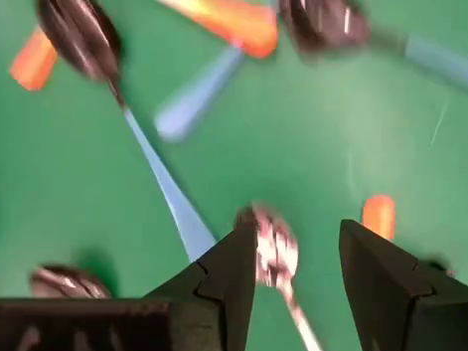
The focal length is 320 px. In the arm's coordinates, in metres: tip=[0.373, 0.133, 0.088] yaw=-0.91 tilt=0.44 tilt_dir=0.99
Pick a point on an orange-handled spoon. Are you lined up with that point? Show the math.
Orange-handled spoon: at (32, 68)
Going straight down, the gripper lands at: (303, 219)
Gap right in the image ≈ -0.182 m
Gap up in the image ≈ 0.101 m
Image right, in the arm's axes = (cos(yaw), sin(yaw)) = (cos(-0.91), sin(-0.91)) = (0.614, -0.790)
Image up, in the arm's axes = (-sin(yaw), cos(yaw)) = (0.790, 0.614)
Move = gap right × image right + gap up × image up = -0.182 × (0.614, -0.790) + 0.101 × (0.790, 0.614) = (-0.032, 0.206) m
Goal = tip + move = (0.373, 0.133) + (-0.032, 0.206) = (0.341, 0.339) m
Length of the move = √((-0.032)² + 0.206²) = 0.208 m
Lined up (within 0.02 m)? 0.208 ≥ 0.02, so no
